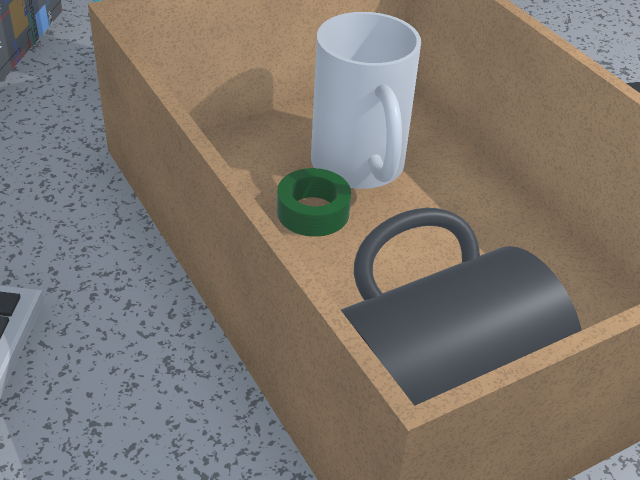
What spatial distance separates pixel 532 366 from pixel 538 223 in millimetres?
264

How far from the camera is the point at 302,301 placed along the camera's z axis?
0.419 metres

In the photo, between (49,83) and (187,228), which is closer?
(187,228)

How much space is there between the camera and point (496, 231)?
627 millimetres

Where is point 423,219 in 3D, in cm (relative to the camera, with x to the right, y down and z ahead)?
(5.6, -1.1, 49.0)

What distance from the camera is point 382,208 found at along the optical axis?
0.640m

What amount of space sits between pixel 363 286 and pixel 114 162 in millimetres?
274

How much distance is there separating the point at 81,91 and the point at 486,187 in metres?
0.331

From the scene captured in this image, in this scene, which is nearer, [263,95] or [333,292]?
[333,292]

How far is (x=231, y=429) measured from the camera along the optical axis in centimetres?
50.0

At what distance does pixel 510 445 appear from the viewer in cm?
42.0

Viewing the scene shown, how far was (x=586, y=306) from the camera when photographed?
1.897 ft

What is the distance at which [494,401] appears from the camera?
1.254 feet

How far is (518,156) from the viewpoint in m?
0.657

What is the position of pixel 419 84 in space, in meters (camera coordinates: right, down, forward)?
(0.081, -0.127, 0.743)

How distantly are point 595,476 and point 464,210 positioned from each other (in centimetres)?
21.7

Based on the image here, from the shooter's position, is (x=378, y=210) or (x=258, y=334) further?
(x=378, y=210)
